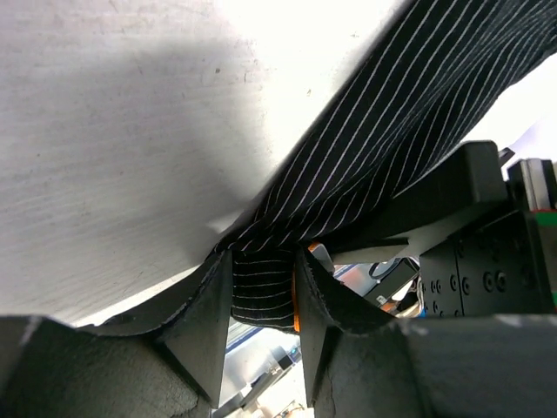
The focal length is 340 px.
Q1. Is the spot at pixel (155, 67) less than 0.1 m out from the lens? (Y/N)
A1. Y

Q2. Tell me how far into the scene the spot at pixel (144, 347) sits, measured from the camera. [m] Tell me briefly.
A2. 0.047 m.

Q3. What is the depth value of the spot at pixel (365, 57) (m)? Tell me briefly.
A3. Depth: 0.111 m.

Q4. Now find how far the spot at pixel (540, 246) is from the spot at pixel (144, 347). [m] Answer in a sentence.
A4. I get 0.108 m.

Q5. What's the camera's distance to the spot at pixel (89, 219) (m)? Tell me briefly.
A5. Maybe 0.086 m.

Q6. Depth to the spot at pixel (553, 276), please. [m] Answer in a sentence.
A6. It's 0.096 m away.

